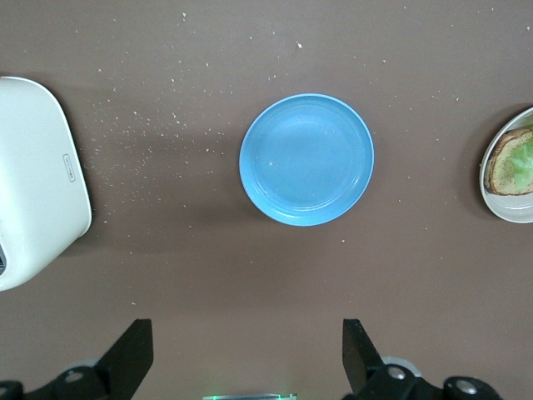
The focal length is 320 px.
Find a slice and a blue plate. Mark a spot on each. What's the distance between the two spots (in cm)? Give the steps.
Slice: at (510, 166), depth ≈ 49.2 cm
Blue plate: at (306, 162), depth ≈ 49.1 cm
Offset in the image plane ≈ 31.5 cm
Depth offset = 49.2 - 49.1 = 0.1 cm
Distance = √(offset in the image plane² + depth offset²) = √(31.5² + 0.1²) = 31.5 cm
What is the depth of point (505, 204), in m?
0.539
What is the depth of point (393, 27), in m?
0.440
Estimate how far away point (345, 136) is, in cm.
47.7
